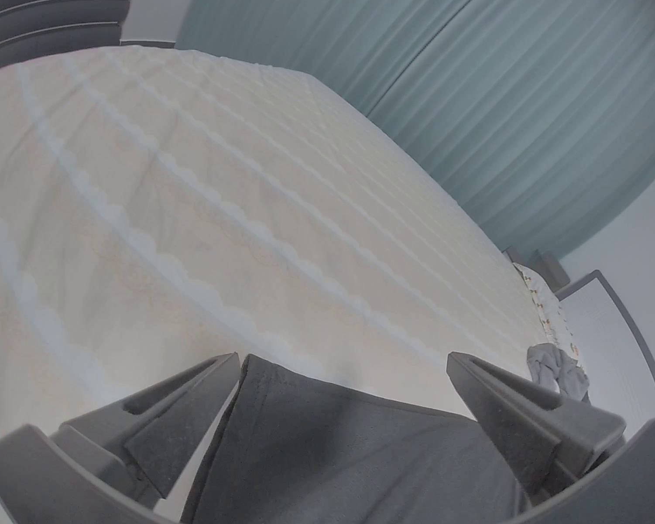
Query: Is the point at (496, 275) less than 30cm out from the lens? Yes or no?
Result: No
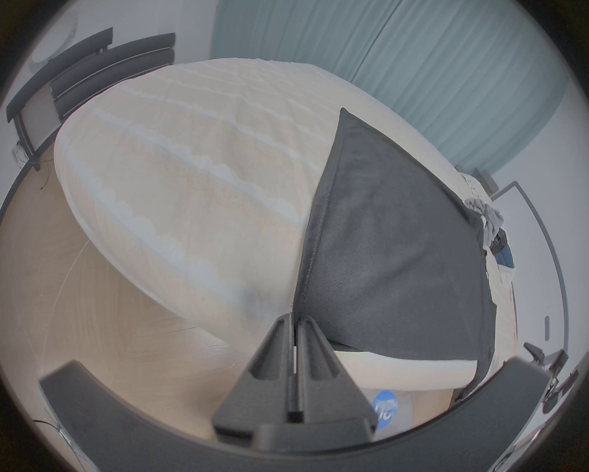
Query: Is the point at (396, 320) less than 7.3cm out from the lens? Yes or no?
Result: No
